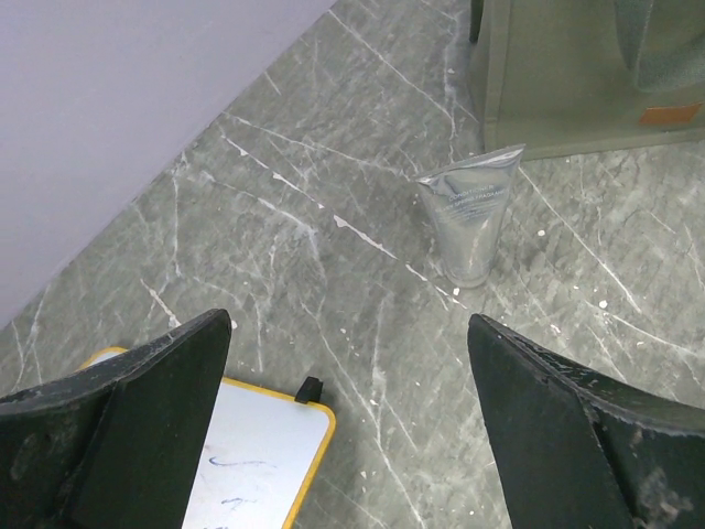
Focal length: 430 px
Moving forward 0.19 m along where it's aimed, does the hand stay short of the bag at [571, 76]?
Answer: Yes
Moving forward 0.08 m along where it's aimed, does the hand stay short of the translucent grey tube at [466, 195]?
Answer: Yes
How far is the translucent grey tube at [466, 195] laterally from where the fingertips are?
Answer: Right by 3.1 in
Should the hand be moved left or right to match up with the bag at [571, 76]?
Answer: Right
